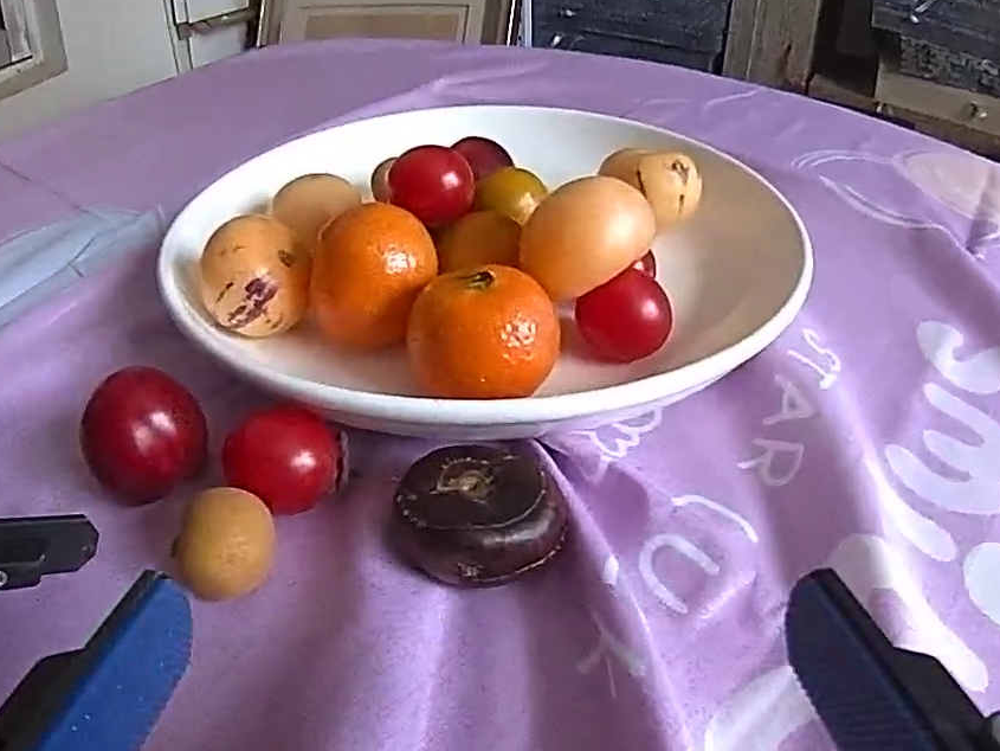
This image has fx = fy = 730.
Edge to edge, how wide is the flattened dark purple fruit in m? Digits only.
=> 0.044
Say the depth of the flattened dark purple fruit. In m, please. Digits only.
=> 0.177
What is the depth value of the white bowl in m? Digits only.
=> 0.215
